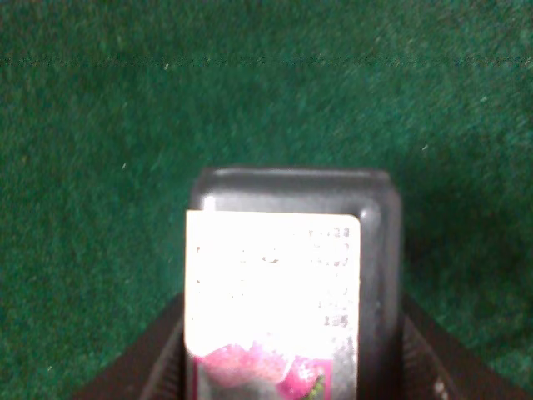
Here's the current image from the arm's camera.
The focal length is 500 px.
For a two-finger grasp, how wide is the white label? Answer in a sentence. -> The true width of the white label is 0.9in.
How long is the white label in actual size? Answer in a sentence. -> The estimated length of the white label is 1.2in.
